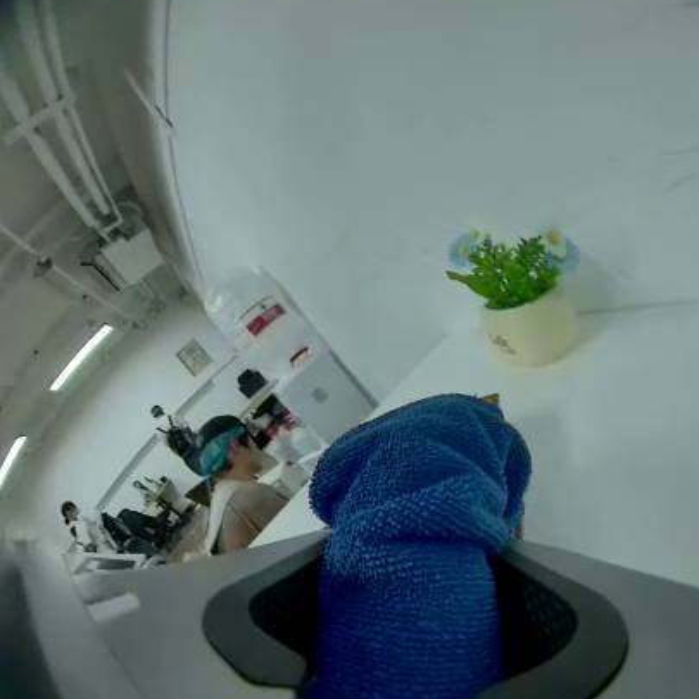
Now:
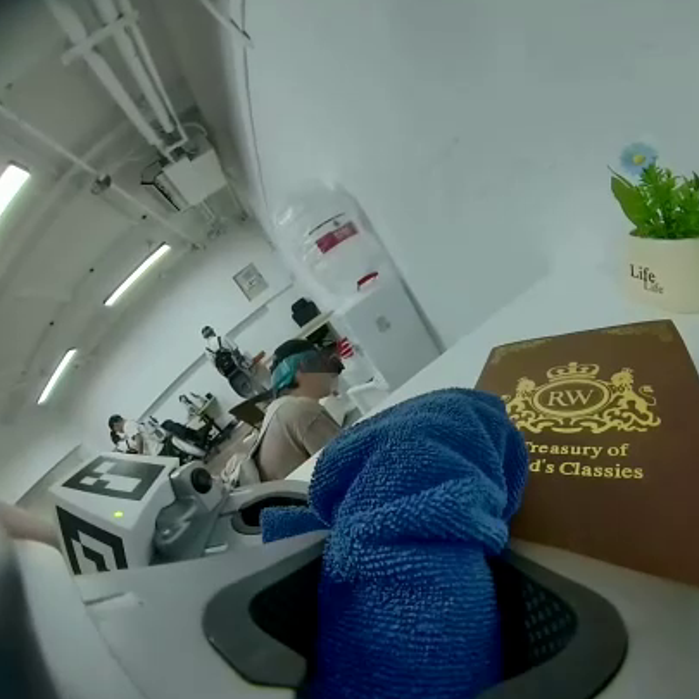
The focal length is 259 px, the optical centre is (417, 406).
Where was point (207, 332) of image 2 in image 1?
[157, 411]
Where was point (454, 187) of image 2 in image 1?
[355, 272]
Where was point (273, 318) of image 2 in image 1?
[220, 392]
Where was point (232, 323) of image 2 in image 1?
[179, 401]
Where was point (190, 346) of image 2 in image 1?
[139, 428]
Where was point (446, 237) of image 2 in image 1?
[358, 314]
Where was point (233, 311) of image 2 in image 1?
[179, 389]
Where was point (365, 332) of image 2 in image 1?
[303, 405]
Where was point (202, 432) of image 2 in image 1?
[161, 518]
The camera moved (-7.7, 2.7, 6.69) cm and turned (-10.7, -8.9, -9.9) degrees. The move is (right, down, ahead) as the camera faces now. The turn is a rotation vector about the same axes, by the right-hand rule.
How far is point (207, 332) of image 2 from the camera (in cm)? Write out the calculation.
In image 1: (157, 411)
Lens distortion: too large to triangulate
Depth by eye: about 336.6 cm
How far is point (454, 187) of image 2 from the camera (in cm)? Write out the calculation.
In image 1: (355, 272)
Lens distortion: too large to triangulate
Depth by eye: about 46.6 cm
